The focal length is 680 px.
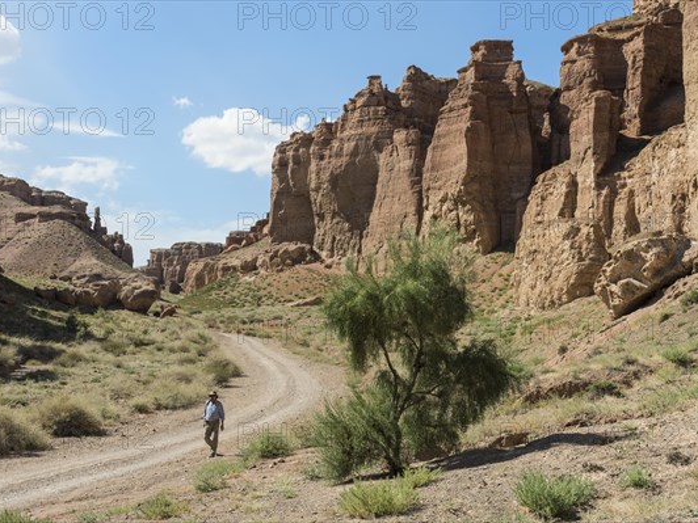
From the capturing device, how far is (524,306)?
35216 mm

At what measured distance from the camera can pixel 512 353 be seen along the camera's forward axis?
47.3ft

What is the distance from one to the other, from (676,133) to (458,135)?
20.6m

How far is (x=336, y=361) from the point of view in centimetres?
3984

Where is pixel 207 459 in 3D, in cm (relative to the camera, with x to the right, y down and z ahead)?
(-358, 504, 1728)

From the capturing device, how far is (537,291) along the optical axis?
33.9 meters

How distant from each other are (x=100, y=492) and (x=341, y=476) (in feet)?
17.3

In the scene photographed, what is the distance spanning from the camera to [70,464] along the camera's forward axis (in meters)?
16.5

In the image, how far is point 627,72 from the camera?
47.9m

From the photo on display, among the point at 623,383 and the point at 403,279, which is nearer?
the point at 403,279

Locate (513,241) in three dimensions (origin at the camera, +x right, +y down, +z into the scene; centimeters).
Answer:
(1266, -151, 5160)

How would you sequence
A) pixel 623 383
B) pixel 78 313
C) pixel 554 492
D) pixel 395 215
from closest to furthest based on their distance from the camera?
pixel 554 492 < pixel 623 383 < pixel 78 313 < pixel 395 215

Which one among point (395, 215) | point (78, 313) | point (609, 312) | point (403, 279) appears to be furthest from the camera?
point (395, 215)

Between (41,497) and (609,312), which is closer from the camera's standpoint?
(41,497)

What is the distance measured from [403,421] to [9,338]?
25.4 metres

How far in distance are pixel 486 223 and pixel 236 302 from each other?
33883 millimetres

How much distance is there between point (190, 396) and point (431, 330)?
611 inches

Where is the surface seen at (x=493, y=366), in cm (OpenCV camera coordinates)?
(283, 205, 1313)

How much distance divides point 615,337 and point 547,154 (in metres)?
34.8

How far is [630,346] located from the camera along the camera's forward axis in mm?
19795

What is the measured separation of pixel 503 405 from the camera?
16.3m

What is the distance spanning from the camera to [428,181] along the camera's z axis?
57814 mm
